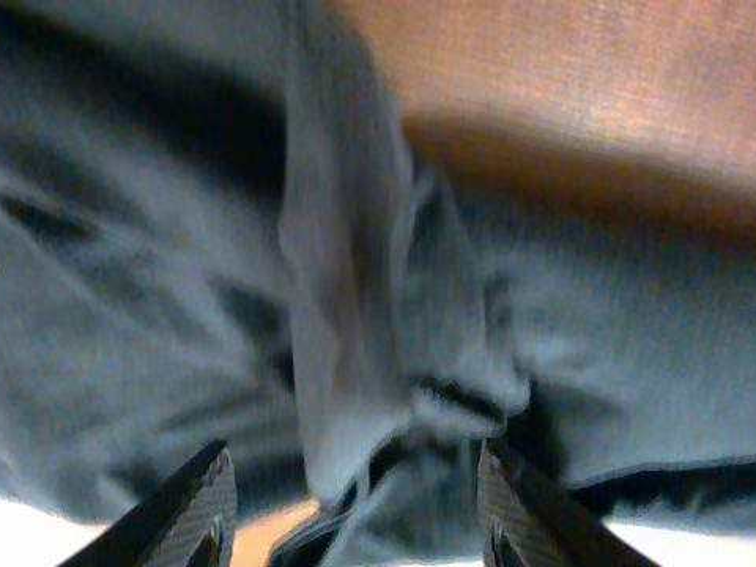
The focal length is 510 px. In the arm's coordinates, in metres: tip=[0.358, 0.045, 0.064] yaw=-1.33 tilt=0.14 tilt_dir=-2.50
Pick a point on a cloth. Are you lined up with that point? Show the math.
Cloth: pixel (266, 296)
Spot straight below the gripper: (346, 276)
Offset right in the picture ≈ -0.025 m
Offset up in the picture ≈ -0.011 m
Picture right, in the arm's axes = (cos(yaw), sin(yaw)) = (cos(-1.33), sin(-1.33)) = (0.238, -0.971)
Picture up, in the arm's axes = (-sin(yaw), cos(yaw)) = (0.971, 0.238)
Move = offset right * picture right + offset up * picture up = -0.025 * (0.238, -0.971) + (-0.011) * (0.971, 0.238) = (-0.017, 0.022) m
New position = tip + move = (0.358, 0.045) + (-0.017, 0.022) = (0.341, 0.067) m
Distance to move = sqrt((-0.017)^2 + 0.022^2) = 0.028 m
Lined up (within 0.02 m)? 0.028 >= 0.02, so no
